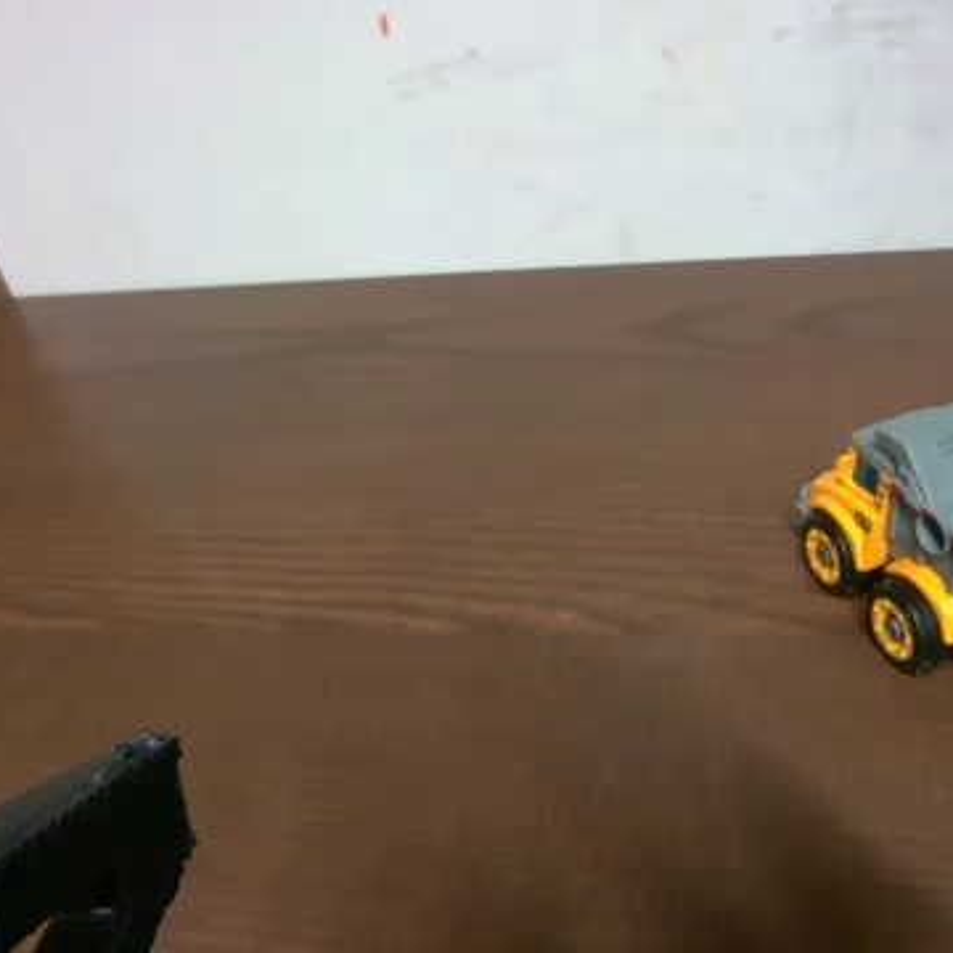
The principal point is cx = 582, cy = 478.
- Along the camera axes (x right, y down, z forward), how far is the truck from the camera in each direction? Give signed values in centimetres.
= (11.4, 1.7, 26.6)
